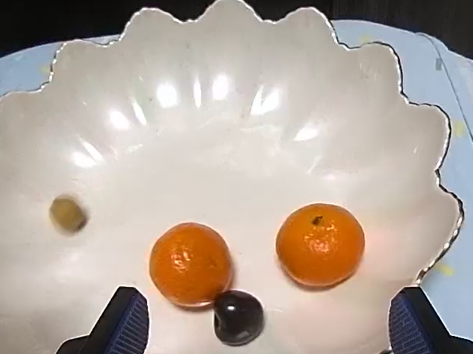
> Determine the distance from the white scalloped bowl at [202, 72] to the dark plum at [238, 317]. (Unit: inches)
7.3 inches.
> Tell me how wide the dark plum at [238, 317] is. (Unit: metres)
0.025 metres.
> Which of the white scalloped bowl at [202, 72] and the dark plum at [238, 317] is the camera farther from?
The white scalloped bowl.
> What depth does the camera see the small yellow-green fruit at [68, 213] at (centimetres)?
27.3 centimetres.
